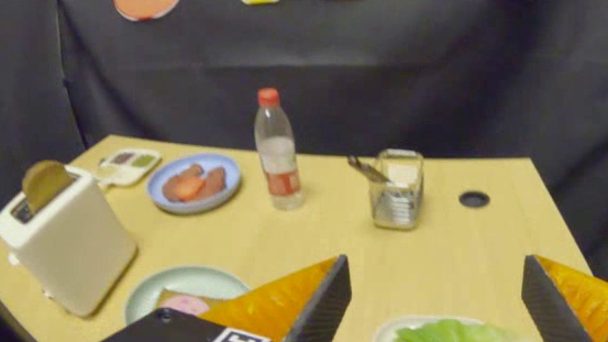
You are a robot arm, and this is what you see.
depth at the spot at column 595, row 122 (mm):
642
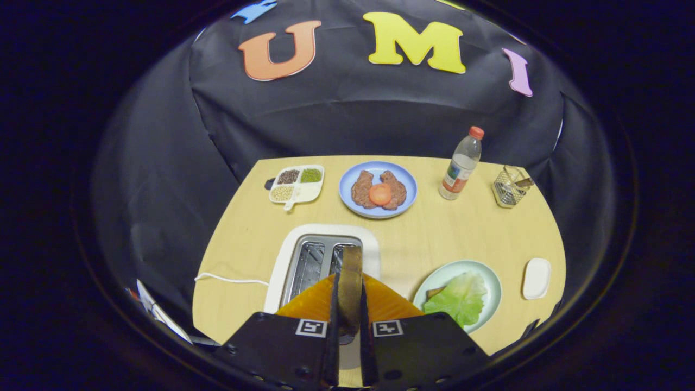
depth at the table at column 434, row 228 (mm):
376
